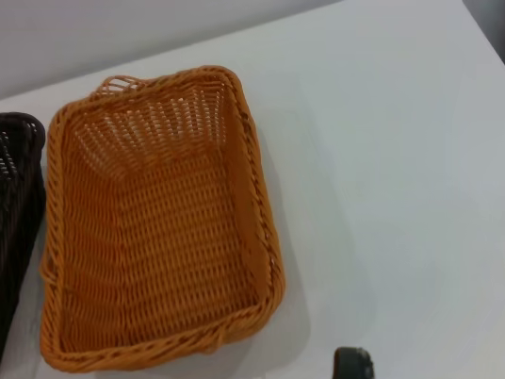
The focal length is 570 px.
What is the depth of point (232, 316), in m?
0.425
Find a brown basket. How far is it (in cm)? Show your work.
Location: (162, 268)
Endpoints: (47, 231), (269, 207)
Apparent size = √((269 − 47)² + (231 − 207)²) = 223 px
Real size ≈ 19.6 cm
Depth = focal length × real size ÷ apparent size = 570 × 19.6 ÷ 223 = 50.1 cm
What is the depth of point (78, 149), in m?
0.590
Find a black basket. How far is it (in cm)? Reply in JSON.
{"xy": [18, 131], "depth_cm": 59.9}
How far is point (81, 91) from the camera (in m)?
0.758
